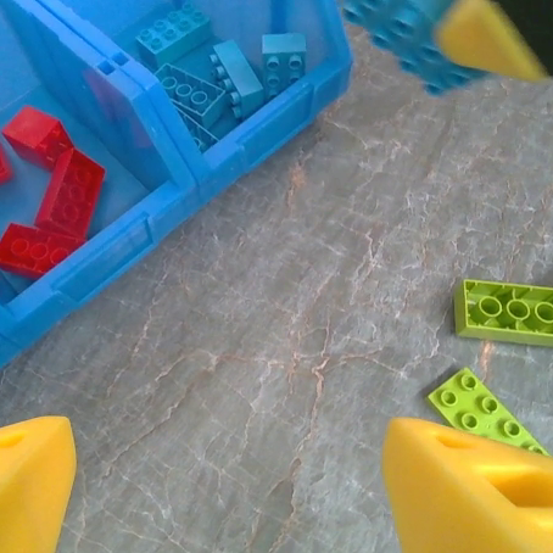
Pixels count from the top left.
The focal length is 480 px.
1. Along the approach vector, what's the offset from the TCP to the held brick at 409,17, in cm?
Around 12.9 centimeters.
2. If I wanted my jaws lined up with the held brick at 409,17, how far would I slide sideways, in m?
0.067 meters right.
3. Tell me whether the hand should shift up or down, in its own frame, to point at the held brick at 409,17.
Up.
